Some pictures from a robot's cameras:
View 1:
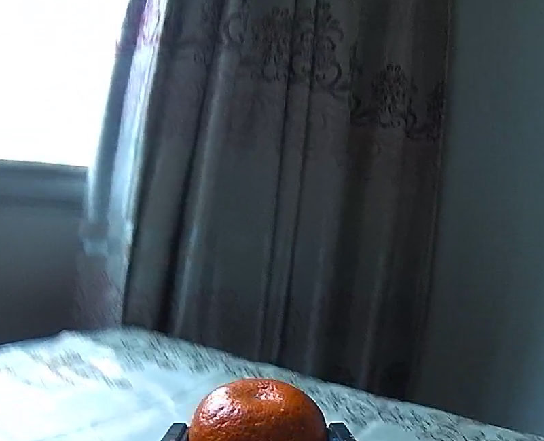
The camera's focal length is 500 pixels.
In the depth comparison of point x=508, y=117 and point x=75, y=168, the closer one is point x=75, y=168.
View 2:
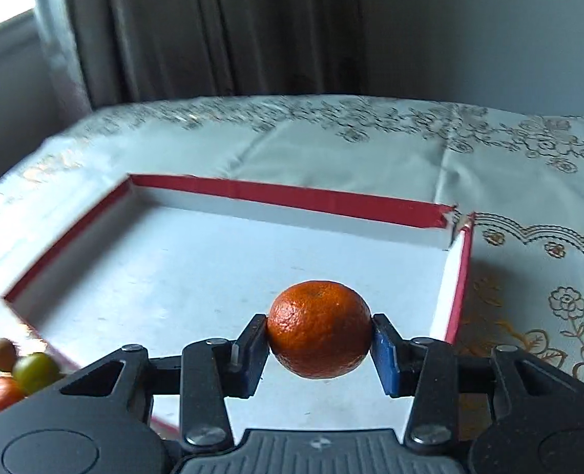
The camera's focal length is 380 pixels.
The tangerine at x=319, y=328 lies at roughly 0.12 m from the camera.
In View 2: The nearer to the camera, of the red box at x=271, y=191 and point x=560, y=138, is the red box at x=271, y=191.
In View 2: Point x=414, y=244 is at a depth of 0.26 m.
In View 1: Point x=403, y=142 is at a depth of 1.34 m.
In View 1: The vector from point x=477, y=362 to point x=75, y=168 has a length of 1.08 m.
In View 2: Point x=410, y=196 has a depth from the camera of 0.32 m.
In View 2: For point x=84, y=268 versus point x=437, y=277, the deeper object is point x=84, y=268.
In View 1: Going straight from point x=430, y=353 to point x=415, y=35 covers 0.91 m.
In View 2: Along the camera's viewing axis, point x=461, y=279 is 0.20 m out.
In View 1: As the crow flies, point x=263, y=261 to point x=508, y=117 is 0.77 m.
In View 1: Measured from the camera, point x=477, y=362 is 1.22 m away.
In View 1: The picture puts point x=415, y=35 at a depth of 1.36 m.
